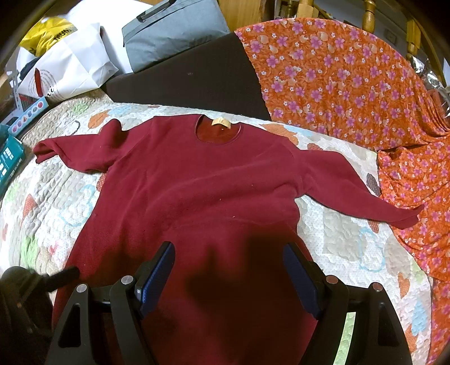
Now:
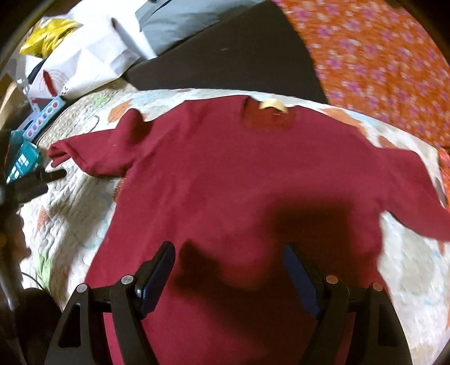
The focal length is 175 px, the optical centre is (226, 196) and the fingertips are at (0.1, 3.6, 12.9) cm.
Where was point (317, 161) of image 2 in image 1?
[248, 162]
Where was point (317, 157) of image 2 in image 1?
[250, 159]
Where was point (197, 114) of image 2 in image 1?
[163, 127]
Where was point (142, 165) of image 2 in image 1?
[120, 164]
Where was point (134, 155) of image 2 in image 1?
[115, 156]
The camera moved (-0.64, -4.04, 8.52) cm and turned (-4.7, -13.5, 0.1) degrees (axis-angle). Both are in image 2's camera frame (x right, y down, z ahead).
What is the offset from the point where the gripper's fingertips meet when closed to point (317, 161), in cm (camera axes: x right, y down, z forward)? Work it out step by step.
Match in image 1: (248, 162)
Lens distortion: too large to triangulate
Estimated depth ~ 19.0 cm
Right of the camera ~ 11.2 cm
Down from the camera ~ -4.4 cm
From the fingertips = (right, down, depth) - fingertips = (11.2, -4.4, 19.0) - (0.1, 3.6, 12.9) = (11.1, -8.0, 6.1) cm
If I closed now, would that point be between the fingertips? no
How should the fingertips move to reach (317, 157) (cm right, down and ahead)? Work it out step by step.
Match in image 1: (250, 159)
Lens distortion: too large to triangulate
Estimated depth ~ 19.8 cm
Right of the camera ~ 11.7 cm
Down from the camera ~ -5.0 cm
From the fingertips = (right, down, depth) - fingertips = (11.7, -5.0, 19.8) - (0.1, 3.6, 12.9) = (11.6, -8.6, 6.9) cm
If I closed now, would that point be between the fingertips? no
